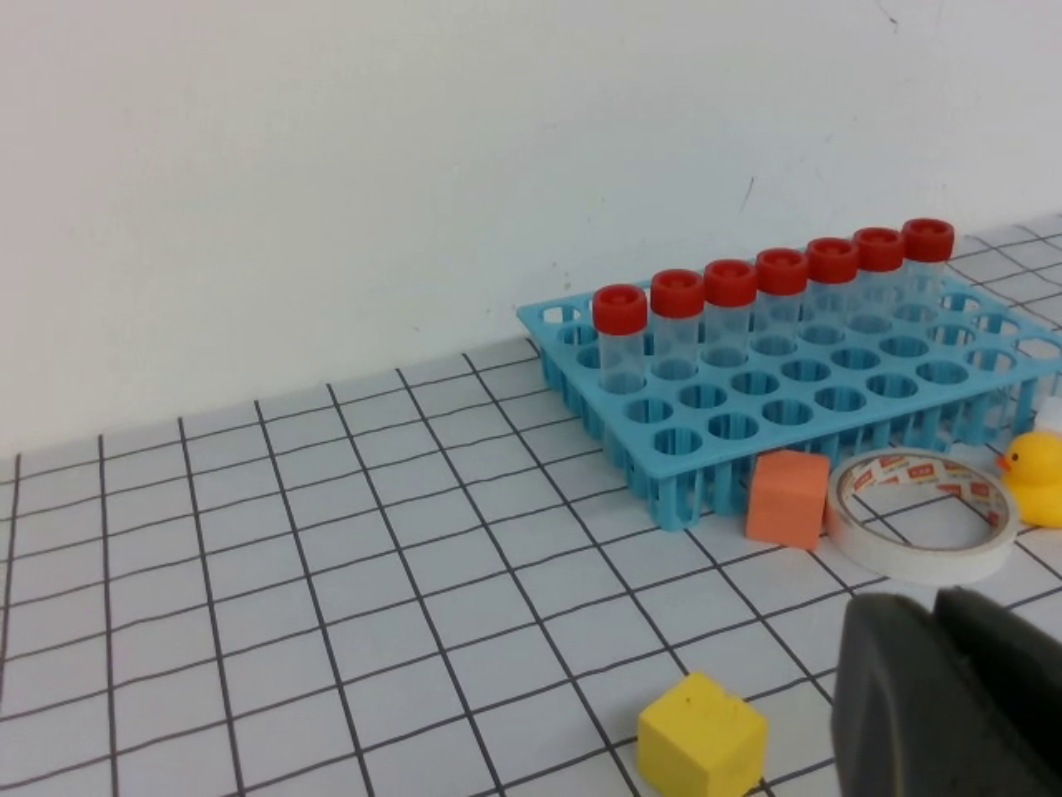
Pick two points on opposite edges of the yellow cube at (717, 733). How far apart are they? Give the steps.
Physical size ~ 4.7 cm
Opposite edges: (638, 733), (767, 733)
Size in the image = 767 - 638 = 129 px
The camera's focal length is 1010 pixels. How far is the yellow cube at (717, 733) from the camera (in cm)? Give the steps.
Distance = focal length * physical size / size in the image = 1010 * 4.7 / 129 = 36.8 cm
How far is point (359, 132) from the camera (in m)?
0.58
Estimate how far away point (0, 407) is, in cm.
57.5
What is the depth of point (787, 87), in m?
0.69
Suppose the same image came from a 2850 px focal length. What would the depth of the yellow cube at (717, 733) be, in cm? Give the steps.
Distance = focal length * physical size / size in the image = 2850 * 4.7 / 129 = 103.8 cm
